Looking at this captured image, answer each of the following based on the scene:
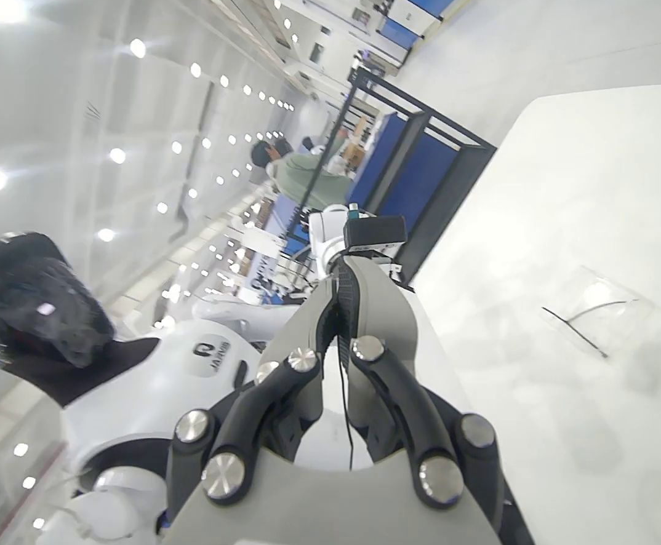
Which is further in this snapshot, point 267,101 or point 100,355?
point 267,101

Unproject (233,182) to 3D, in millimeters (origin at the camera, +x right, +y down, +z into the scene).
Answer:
(-2266, -2121, 6984)

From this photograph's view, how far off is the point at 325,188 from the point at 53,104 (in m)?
3.227

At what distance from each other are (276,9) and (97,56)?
4.228 m

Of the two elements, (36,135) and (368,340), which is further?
(36,135)

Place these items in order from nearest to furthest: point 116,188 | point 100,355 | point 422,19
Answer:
point 100,355, point 116,188, point 422,19

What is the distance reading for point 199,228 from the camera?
6657 millimetres

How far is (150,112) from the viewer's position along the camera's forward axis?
14.120 feet

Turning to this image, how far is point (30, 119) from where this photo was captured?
8.948 ft

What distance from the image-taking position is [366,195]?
1.917 m

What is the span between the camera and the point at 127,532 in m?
0.304

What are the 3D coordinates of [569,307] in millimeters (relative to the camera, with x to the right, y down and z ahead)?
(366, 53, 446)

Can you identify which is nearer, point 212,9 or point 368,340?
point 368,340

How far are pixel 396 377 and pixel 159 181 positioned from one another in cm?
605.9

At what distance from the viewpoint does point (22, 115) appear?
8.660 feet

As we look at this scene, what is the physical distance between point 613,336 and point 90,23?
486.1 centimetres

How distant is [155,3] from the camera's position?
363.5 centimetres

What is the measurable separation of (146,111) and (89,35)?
1.242 metres

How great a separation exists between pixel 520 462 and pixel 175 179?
20.800 ft

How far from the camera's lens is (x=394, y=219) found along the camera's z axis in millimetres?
329

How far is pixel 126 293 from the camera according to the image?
16.605ft

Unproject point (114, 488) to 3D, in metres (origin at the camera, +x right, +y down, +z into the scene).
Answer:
(-0.276, 0.277, 0.343)

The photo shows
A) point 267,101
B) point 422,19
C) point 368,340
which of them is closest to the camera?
point 368,340
